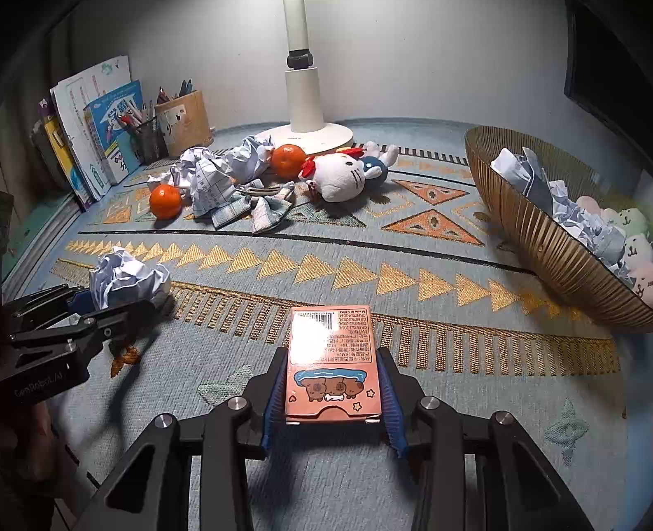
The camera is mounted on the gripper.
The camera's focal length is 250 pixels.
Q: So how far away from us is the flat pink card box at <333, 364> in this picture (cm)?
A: The flat pink card box at <333, 364> sits about 10.3 centimetres away.
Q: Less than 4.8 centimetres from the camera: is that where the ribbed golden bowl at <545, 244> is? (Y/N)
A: N
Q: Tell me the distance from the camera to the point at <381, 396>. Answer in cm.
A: 9.1 centimetres, roughly.
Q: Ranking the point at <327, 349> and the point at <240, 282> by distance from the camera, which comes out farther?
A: That would be the point at <240, 282>.
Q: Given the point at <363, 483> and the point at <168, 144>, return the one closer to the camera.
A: Closer: the point at <363, 483>
